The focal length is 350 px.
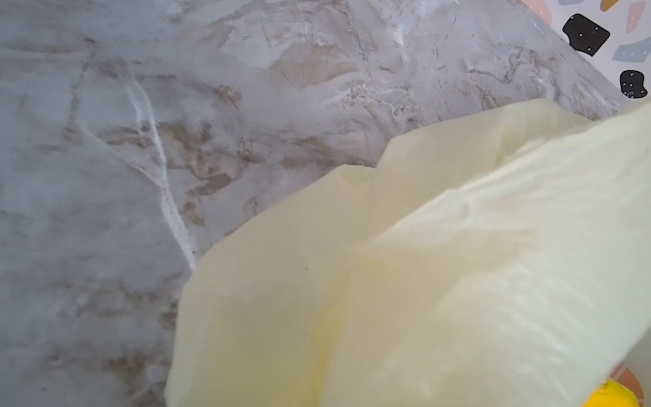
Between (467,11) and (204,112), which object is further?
(467,11)

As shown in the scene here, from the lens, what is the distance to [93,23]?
0.176 metres

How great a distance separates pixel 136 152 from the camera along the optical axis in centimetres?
15.9

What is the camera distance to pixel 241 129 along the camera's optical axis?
18.1 cm

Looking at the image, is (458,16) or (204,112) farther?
(458,16)

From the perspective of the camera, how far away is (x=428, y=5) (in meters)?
0.294

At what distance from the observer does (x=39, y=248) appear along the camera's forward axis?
0.436 feet

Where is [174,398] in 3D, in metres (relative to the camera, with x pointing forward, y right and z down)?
(0.123, -0.051, 0.063)

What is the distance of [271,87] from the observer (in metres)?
0.198

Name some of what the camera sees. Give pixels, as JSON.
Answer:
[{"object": "pale yellow plastic bag", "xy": [463, 285]}]

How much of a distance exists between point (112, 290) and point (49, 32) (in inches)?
4.28

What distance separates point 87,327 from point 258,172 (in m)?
0.087

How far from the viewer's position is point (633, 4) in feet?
1.228

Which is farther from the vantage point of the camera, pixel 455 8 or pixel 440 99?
pixel 455 8

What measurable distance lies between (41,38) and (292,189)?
0.384ft

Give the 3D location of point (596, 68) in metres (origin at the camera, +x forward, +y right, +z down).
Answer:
(0.390, 0.320, -0.148)

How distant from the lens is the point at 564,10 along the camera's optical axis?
1.313 ft

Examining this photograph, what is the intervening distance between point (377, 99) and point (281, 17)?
73 mm
